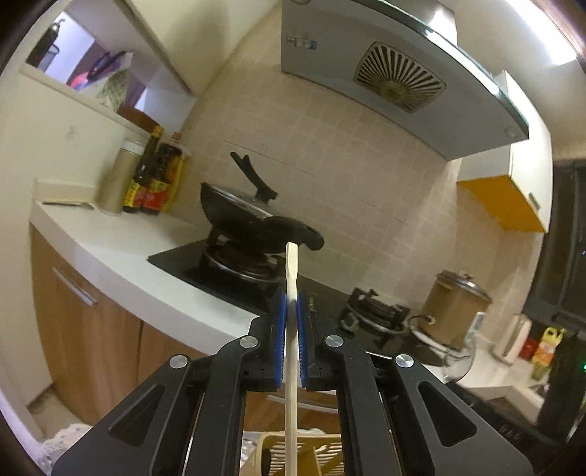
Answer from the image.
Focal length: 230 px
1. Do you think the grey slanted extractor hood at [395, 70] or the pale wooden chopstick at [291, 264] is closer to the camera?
The pale wooden chopstick.
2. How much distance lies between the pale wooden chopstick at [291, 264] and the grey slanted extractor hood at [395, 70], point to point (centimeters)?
79.3 cm.
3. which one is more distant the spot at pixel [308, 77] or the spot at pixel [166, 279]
The spot at pixel [308, 77].
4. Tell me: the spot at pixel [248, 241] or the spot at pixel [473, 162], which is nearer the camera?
The spot at pixel [248, 241].
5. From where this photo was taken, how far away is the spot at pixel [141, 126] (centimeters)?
55.3 cm.
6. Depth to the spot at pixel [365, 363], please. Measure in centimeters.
6.5 cm.
